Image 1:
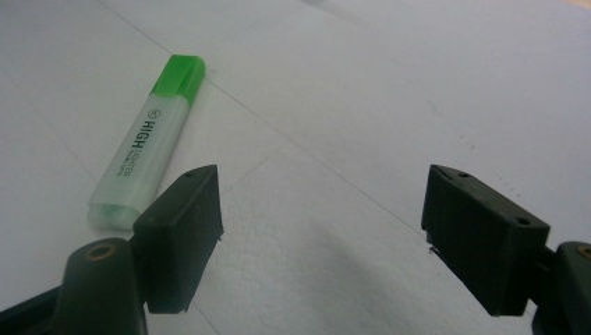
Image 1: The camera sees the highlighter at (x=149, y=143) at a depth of 156 millimetres.
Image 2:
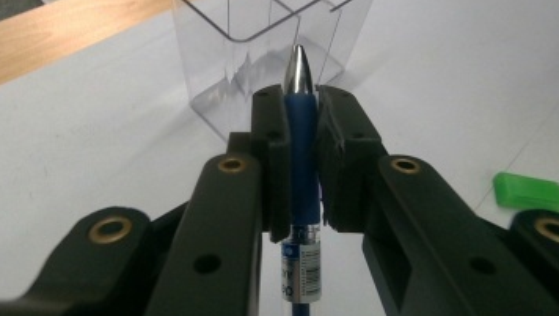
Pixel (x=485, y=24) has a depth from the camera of 347 millimetres.
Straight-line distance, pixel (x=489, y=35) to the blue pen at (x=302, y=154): 333 millimetres.
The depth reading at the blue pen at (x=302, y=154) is 104 millimetres.
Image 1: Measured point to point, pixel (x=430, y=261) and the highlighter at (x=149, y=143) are 150 millimetres apart.
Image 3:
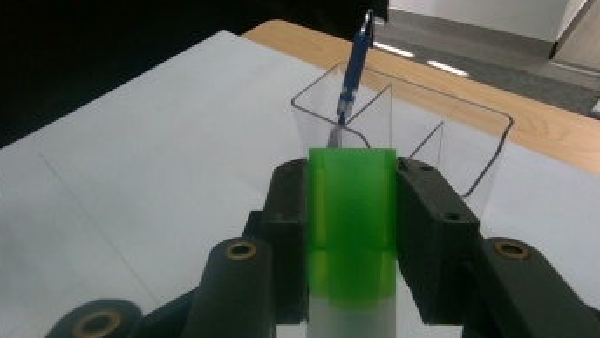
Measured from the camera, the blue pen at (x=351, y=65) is 267 millimetres away.
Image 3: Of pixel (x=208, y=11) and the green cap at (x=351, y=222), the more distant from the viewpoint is pixel (x=208, y=11).
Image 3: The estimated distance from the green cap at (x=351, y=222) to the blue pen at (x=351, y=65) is 201 millimetres.
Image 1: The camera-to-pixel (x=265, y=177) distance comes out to 164 millimetres.
